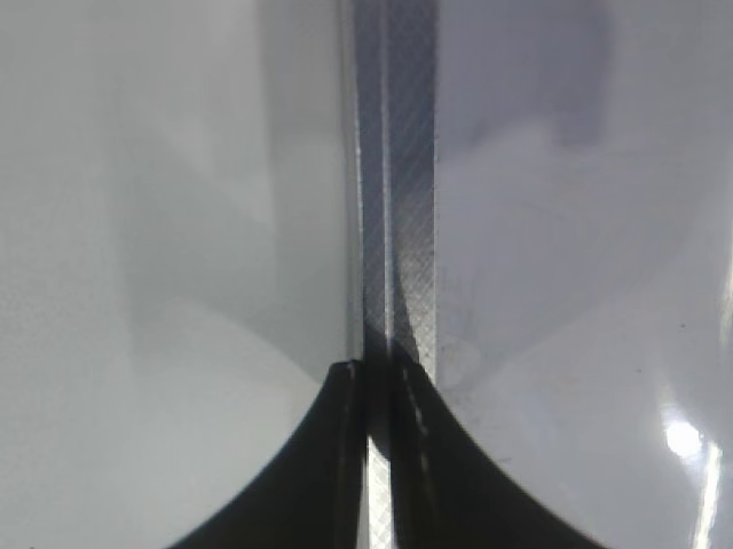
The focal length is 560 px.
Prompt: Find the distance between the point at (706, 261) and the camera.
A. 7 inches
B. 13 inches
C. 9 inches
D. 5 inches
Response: D. 5 inches

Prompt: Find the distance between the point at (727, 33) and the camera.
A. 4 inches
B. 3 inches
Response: A. 4 inches

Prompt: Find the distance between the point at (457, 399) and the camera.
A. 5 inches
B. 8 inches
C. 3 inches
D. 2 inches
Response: A. 5 inches

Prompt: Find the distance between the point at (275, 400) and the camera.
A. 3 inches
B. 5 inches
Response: B. 5 inches

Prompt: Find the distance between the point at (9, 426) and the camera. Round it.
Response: 4 inches

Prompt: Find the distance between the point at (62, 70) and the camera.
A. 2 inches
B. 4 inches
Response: B. 4 inches

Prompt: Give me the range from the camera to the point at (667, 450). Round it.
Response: 5 inches

